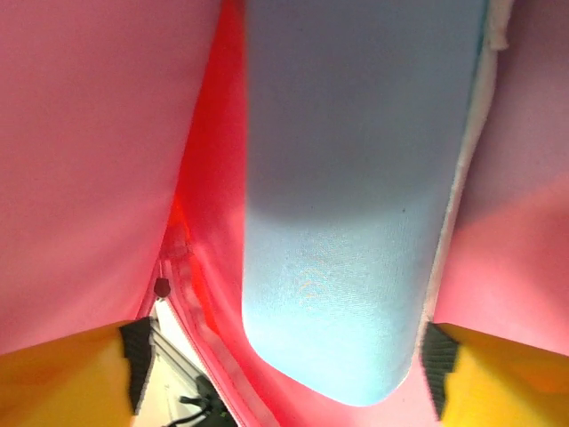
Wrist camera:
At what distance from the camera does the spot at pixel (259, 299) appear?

130 millimeters.

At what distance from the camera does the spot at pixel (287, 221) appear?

114 millimeters.

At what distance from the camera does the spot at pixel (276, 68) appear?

103 millimeters.

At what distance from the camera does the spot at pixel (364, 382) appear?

120 millimeters.

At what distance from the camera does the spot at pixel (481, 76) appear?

84 millimeters.

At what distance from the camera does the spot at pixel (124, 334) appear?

80 millimeters.

